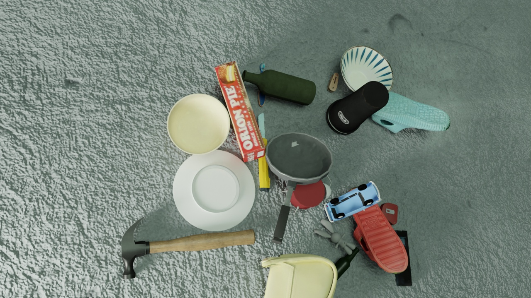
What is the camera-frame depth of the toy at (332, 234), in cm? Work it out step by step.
Edges: (320, 222), (355, 247)
Real size parallel to the image plane: about 11.4 cm
Apparent size = sqrt((355 - 320)^2 + (247 - 222)^2) = 43 px
Focal length: about 380 px
Distance = focal length * real size / apparent size = 380 * 11.4 / 43 = 100.7 cm
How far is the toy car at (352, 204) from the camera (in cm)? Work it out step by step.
Edges: (326, 214), (378, 189)
Real size parallel to the image plane: about 15.2 cm
Apparent size = sqrt((378 - 326)^2 + (214 - 189)^2) = 58 px
Distance = focal length * real size / apparent size = 380 * 15.2 / 58 = 99.6 cm
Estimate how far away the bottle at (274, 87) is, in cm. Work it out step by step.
Edges: (241, 74), (315, 95)
Real size parallel to the image plane: about 21.0 cm
Apparent size = sqrt((315 - 241)^2 + (95 - 74)^2) = 77 px
Distance = focal length * real size / apparent size = 380 * 21.0 / 77 = 103.6 cm
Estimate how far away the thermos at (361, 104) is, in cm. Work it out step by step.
Edges: (328, 125), (388, 91)
Real size parallel to the image plane: about 18.7 cm
Apparent size = sqrt((388 - 328)^2 + (125 - 91)^2) = 69 px
Distance = focal length * real size / apparent size = 380 * 18.7 / 69 = 103.0 cm
